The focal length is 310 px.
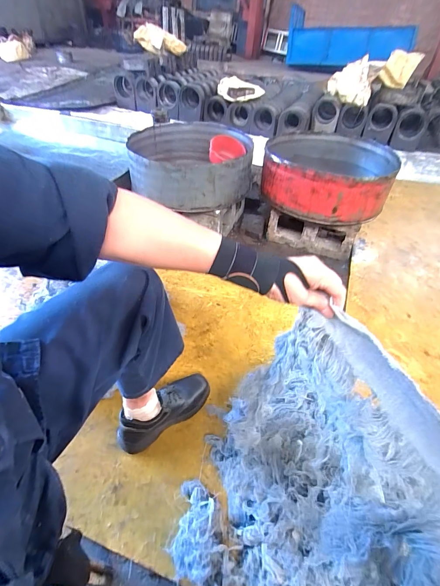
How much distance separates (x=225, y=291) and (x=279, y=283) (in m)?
0.803

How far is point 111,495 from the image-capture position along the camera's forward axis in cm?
71.1

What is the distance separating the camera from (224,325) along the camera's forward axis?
109.0cm

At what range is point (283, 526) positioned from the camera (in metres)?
0.577

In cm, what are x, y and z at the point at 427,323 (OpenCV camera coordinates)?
(74.2, 11.0, 111.5)

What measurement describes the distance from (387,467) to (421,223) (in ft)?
5.352

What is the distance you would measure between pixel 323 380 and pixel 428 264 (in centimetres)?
125.9

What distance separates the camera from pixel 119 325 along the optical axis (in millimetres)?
506

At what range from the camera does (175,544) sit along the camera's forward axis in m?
0.634

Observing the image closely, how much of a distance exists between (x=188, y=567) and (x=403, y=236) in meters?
1.567

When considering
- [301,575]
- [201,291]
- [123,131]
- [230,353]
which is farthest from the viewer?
[123,131]

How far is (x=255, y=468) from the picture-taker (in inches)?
25.85

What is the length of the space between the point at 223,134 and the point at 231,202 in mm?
397

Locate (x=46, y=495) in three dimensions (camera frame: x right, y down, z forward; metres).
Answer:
(-0.203, 0.238, 0.365)

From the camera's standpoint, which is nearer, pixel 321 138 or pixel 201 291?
pixel 201 291

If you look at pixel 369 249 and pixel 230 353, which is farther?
pixel 369 249

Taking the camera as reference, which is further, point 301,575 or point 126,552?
point 126,552

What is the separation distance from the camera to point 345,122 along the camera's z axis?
7.940ft

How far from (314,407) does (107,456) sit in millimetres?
516

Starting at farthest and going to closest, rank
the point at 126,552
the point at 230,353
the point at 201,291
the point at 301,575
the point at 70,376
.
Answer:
the point at 201,291
the point at 230,353
the point at 126,552
the point at 301,575
the point at 70,376

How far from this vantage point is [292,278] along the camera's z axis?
386 millimetres

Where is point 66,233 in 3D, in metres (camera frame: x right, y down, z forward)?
(-0.146, -0.057, 0.297)

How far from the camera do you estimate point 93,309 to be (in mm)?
492
